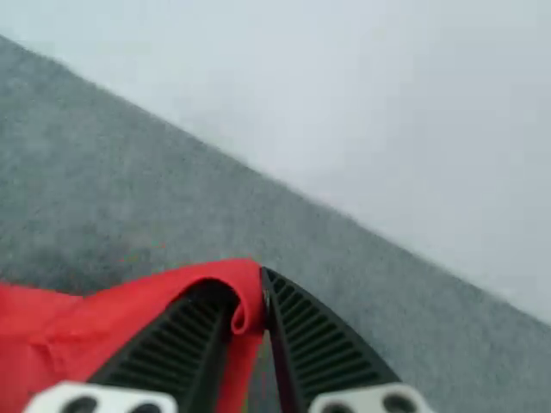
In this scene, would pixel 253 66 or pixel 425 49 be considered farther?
pixel 253 66

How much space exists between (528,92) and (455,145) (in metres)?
0.082

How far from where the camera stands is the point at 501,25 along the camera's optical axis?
12.87 inches

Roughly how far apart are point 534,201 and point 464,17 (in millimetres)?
224

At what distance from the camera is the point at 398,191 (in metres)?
0.479

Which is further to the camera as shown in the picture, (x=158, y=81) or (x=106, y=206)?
(x=158, y=81)

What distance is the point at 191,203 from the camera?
0.452 m

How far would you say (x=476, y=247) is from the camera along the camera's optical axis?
1.653ft

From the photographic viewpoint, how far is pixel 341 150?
46.1 centimetres

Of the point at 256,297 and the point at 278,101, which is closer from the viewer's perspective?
the point at 256,297

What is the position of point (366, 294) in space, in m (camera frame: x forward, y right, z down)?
(0.470, 0.100, 0.106)

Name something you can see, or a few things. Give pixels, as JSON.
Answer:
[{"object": "red shirt", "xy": [130, 318]}]

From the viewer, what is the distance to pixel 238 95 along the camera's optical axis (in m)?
0.450

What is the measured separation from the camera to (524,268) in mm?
503

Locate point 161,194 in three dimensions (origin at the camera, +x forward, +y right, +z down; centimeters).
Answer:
(44.4, -14.0, -1.5)

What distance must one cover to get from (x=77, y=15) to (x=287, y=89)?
251 mm

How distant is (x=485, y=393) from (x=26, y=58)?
2.240 ft

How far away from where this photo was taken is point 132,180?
441 mm
